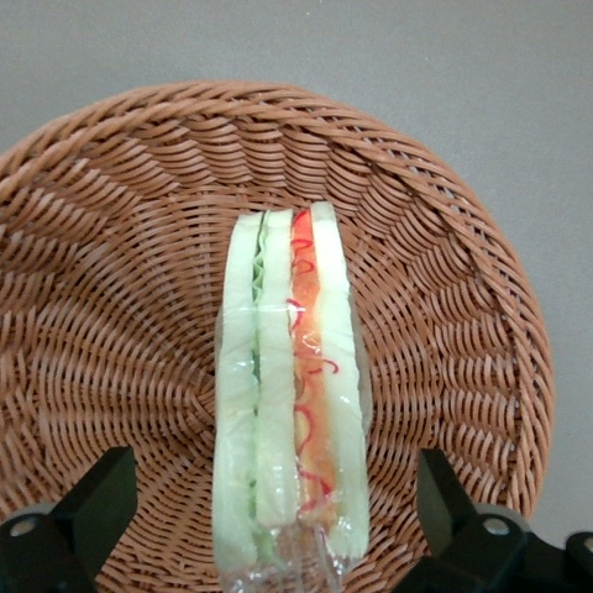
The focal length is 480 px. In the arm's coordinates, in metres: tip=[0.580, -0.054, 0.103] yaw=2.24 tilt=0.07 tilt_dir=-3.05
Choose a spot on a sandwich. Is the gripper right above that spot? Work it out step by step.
Sandwich: at (289, 395)
Spot straight below the gripper: (280, 456)
Offset right in the picture ≈ 0.003 m
Offset up in the picture ≈ 0.020 m
Picture right, in the arm's axes = (cos(yaw), sin(yaw)) = (cos(2.24), sin(2.24)) = (-0.620, 0.784)
Picture up, in the arm's axes = (-sin(yaw), cos(yaw)) = (-0.784, -0.620)
Move = offset right * picture right + offset up * picture up = 0.003 * (-0.620, 0.784) + 0.020 * (-0.784, -0.620) = (-0.018, -0.010) m
Goal = tip + move = (0.580, -0.054) + (-0.018, -0.010) = (0.562, -0.064) m
Distance to move = sqrt((-0.018)^2 + (-0.010)^2) = 0.021 m
Lined up (within 0.02 m)? 0.021 >= 0.02, so no
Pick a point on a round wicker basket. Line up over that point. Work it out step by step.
Round wicker basket: at (67, 310)
Spot straight below the gripper: (280, 456)
Offset right in the picture ≈ -0.111 m
Offset up in the picture ≈ 0.040 m
Picture right, in the arm's axes = (cos(yaw), sin(yaw)) = (cos(2.24), sin(2.24)) = (-0.620, 0.784)
Picture up, in the arm's axes = (-sin(yaw), cos(yaw)) = (-0.784, -0.620)
Move = offset right * picture right + offset up * picture up = -0.111 * (-0.620, 0.784) + 0.040 * (-0.784, -0.620) = (0.037, -0.112) m
Goal = tip + move = (0.580, -0.054) + (0.037, -0.112) = (0.617, -0.166) m
Distance to move = sqrt(0.037^2 + (-0.112)^2) = 0.118 m
Lined up before the move (within 0.02 m)? 0.118 >= 0.02, so no
